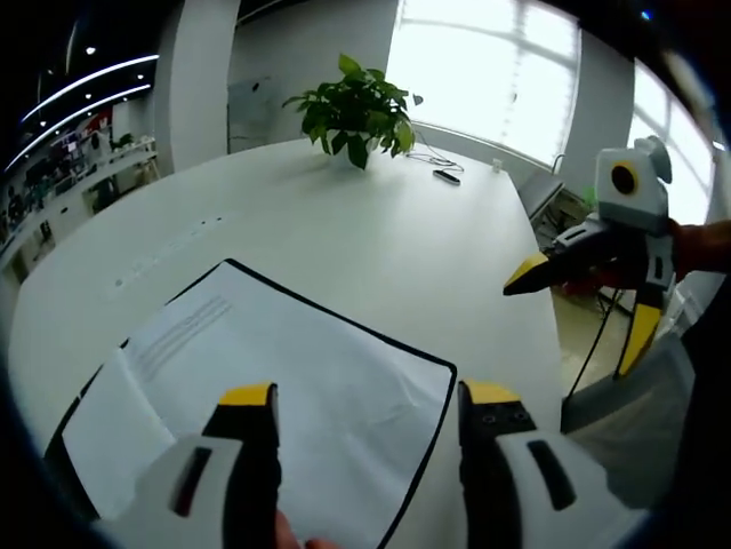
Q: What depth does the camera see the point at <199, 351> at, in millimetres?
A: 177
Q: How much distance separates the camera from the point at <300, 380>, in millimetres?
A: 179
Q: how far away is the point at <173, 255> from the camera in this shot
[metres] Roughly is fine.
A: 0.29
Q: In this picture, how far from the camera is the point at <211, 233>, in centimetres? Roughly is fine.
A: 34
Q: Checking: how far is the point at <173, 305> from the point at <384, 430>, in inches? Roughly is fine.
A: 10
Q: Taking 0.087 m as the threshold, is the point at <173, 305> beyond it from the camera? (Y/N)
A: Y
